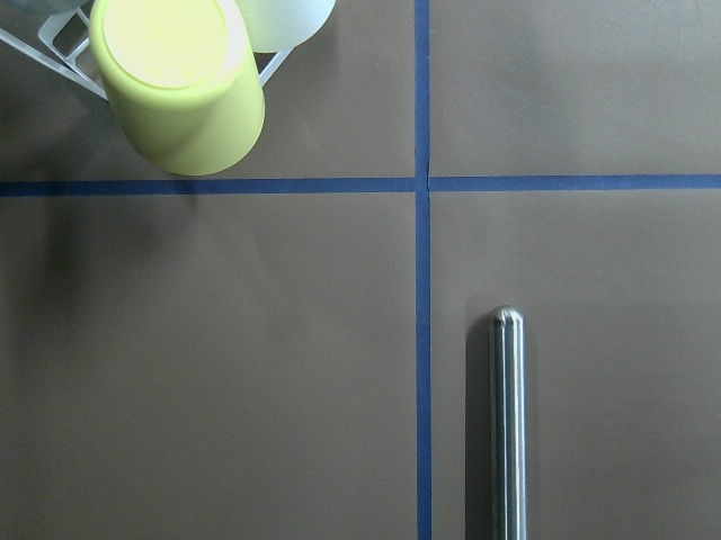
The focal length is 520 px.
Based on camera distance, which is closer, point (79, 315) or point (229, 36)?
point (229, 36)

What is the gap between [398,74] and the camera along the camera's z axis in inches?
13.59

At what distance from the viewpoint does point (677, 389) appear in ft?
1.162

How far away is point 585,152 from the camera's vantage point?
348mm

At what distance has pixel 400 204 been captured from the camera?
1.144ft

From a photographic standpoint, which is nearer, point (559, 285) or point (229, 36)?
point (229, 36)

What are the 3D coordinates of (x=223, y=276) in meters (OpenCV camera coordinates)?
(-0.092, 0.002, 0.350)

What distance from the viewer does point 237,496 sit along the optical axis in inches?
13.96

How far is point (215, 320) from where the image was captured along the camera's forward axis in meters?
0.350

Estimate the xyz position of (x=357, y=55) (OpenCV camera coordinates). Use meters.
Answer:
(-0.002, -0.143, 0.345)

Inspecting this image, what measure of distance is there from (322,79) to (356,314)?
15.7cm

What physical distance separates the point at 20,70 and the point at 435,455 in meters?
0.377

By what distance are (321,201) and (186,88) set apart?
0.527ft

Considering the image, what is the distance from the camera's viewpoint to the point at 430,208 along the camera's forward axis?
13.74 inches

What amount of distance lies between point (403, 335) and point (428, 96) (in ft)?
0.525

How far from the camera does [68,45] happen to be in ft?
1.124

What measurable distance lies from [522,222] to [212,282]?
21.1 centimetres

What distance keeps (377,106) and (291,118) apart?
0.058 meters

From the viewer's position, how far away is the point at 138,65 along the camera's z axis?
18.9cm

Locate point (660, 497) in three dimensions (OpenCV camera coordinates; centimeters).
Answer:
(20.5, 15.4, 35.7)
